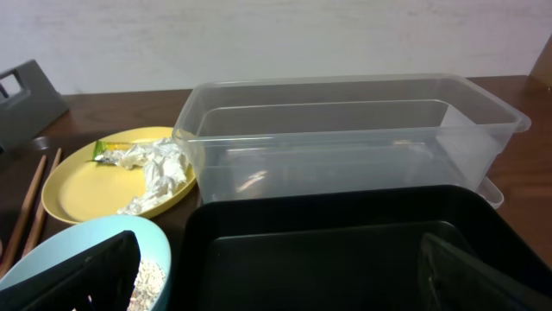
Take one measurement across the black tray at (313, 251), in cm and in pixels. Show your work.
Actual size: about 26.1 cm
Edges: (178, 265), (521, 240)
Apparent size = sqrt((521 - 178)^2 + (265 - 240)^2) = 344 px
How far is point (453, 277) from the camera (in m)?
0.076
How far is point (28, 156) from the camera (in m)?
0.403
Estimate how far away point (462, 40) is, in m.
0.554
